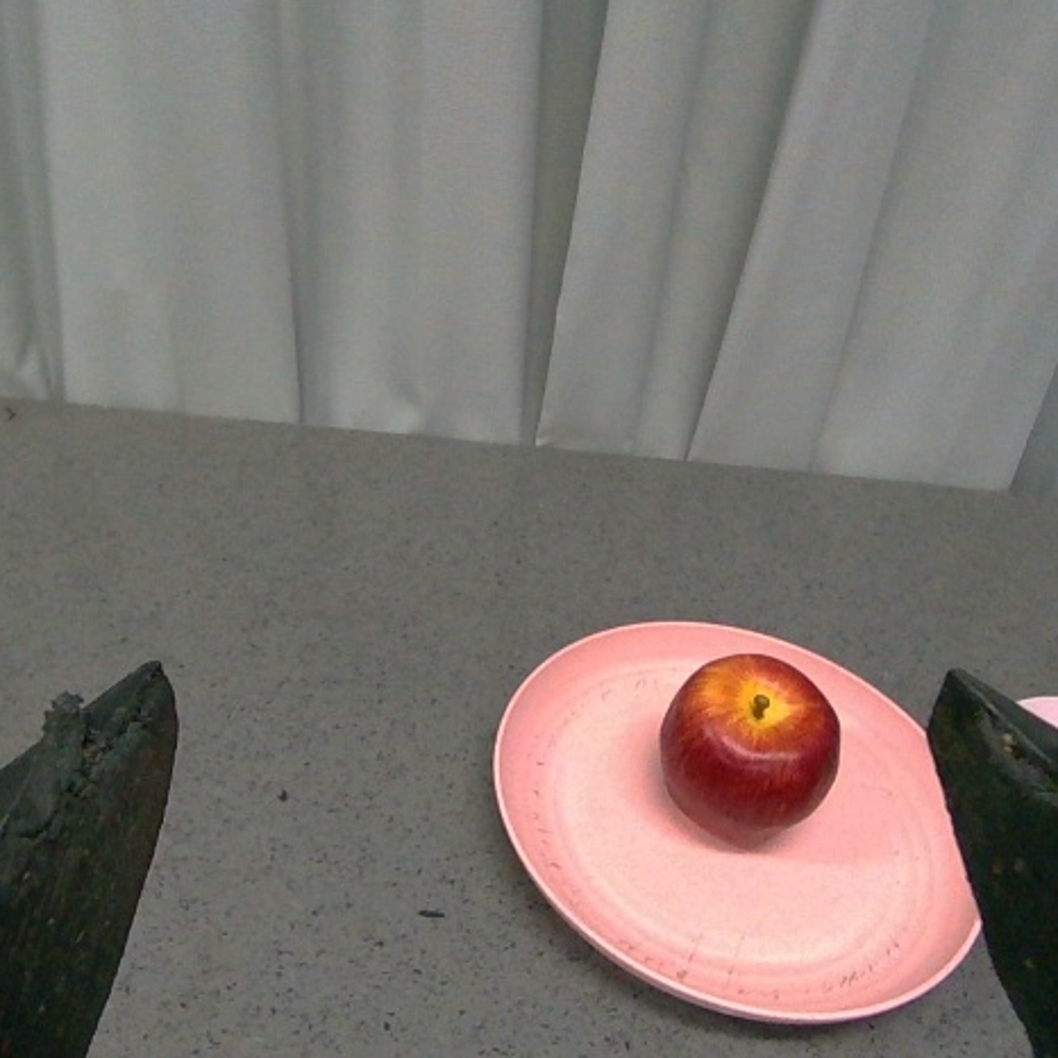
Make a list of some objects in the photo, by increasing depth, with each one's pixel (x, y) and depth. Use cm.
- red apple: [748, 745]; 38.9 cm
- pink plate: [861, 909]; 39.8 cm

